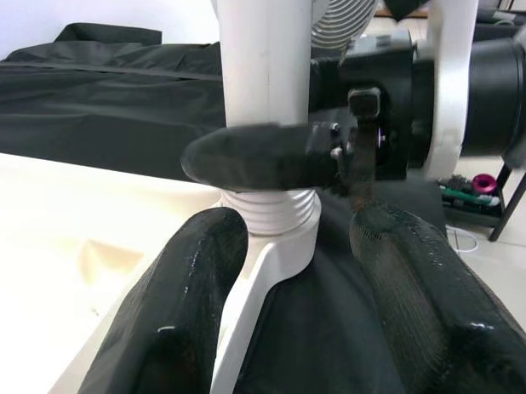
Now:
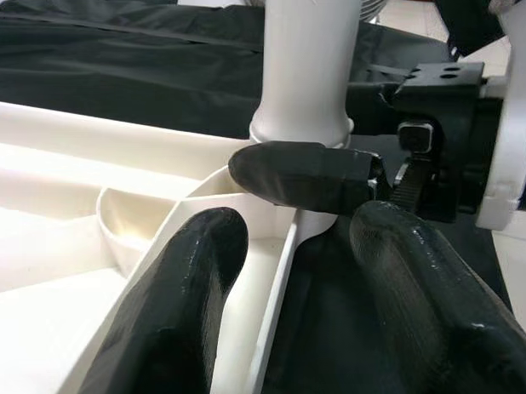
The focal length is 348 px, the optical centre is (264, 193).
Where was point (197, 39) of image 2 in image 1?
[186, 76]
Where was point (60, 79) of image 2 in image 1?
[58, 121]
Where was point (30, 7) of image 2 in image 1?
[36, 55]
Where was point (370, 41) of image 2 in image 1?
hidden
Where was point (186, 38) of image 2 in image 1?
[176, 75]
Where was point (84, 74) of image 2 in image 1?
[81, 115]
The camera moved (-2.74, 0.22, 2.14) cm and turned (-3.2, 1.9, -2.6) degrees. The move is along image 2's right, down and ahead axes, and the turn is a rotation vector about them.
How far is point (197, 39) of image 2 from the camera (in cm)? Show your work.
Same point in image 1: (186, 76)
Lens distortion: small
Corrected for the turn = (186, 76) rotated by (3.2, -1.9, 2.6) degrees = (178, 49)
Shift in x = 178 − 197 = -19 px
Pixels from centre = 178 − 264 = -86 px
Depth = (focal length × move right − pixels from centre × move ahead) ÷ shift = (348 × (-2.74) − (-86) × 2.14) ÷ (-19) = (-953.52 − (-184.04)) ÷ (-19) = -769.48 ÷ (-19) = 40.5 cm
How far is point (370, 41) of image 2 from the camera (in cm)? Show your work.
Same point in image 1: hidden, so can't triangulate
Depth ≈ 42.4 cm
